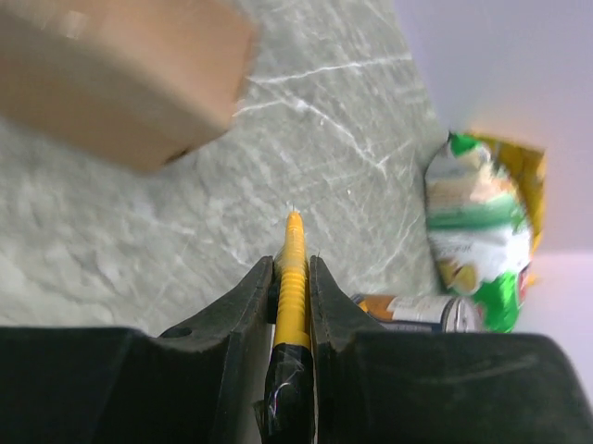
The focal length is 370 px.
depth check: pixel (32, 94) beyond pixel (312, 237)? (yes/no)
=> no
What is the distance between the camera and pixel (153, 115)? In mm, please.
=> 158
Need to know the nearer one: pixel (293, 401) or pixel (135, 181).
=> pixel (293, 401)
